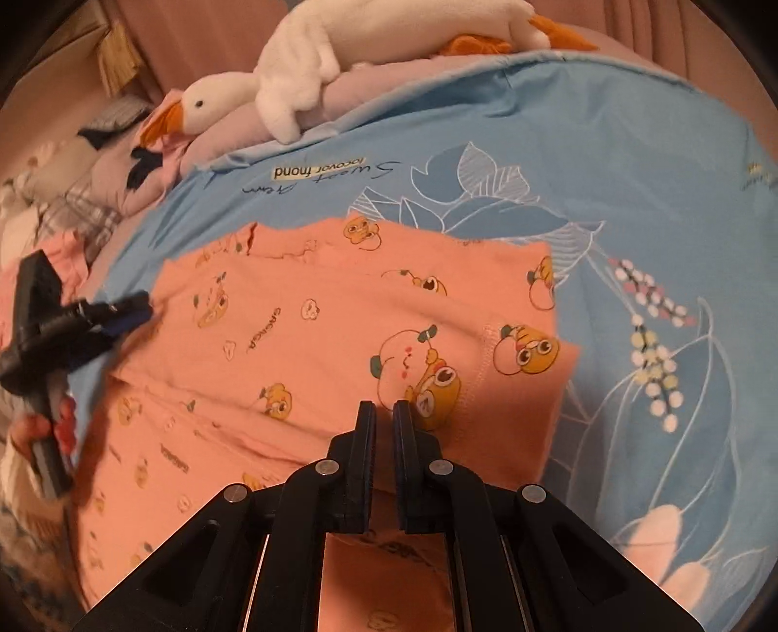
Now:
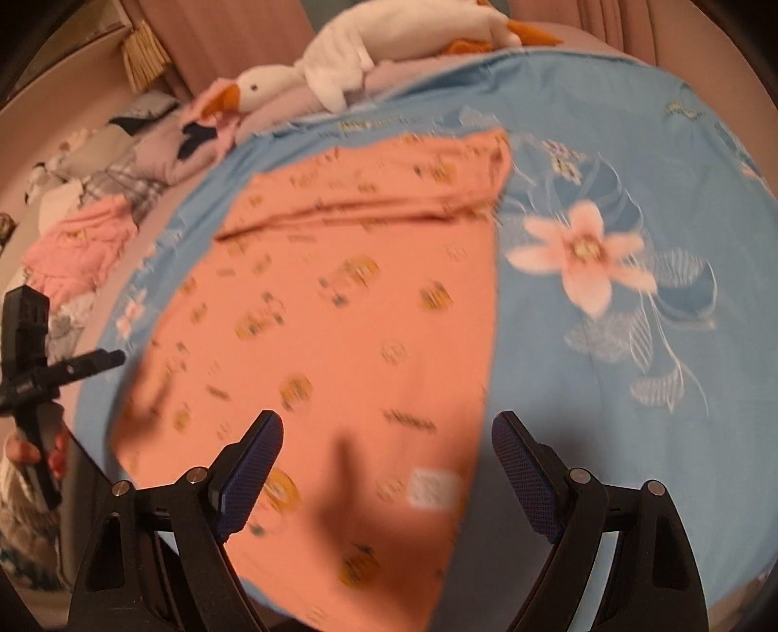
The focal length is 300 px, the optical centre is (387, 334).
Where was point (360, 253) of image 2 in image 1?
hidden
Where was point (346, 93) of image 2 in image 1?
[299, 113]
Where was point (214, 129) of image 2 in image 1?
[161, 155]
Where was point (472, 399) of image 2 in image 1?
out of view
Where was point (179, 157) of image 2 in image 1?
[129, 186]
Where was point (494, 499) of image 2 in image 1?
out of view
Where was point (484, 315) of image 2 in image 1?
out of view
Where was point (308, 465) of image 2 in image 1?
out of view
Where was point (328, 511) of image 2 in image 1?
out of view
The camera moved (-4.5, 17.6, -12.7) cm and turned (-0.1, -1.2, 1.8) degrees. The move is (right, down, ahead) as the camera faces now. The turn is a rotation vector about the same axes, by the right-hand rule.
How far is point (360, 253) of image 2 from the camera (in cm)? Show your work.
Same point in image 1: hidden, so can't triangulate
Depth by eye ≈ 23.4 cm
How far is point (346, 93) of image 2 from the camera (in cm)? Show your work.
Same point in image 1: (299, 113)
Lens distortion: too large to triangulate
Depth by eye ≈ 44.8 cm
